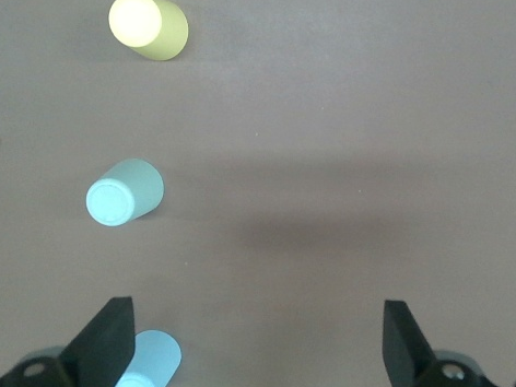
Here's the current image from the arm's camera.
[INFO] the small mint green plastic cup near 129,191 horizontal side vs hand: left
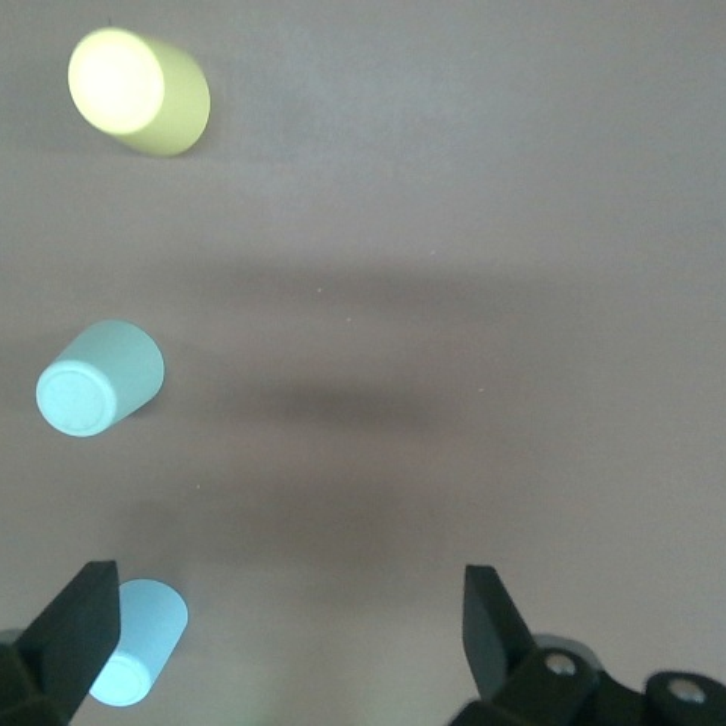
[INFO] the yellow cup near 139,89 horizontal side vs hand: left
